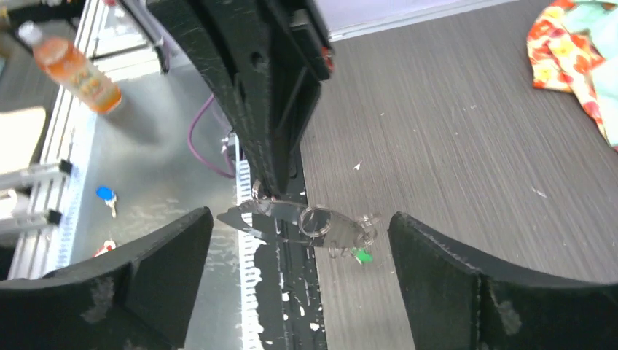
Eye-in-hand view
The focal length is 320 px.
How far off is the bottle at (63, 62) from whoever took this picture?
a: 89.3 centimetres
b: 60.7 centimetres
b
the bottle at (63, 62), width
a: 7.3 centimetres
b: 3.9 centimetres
a
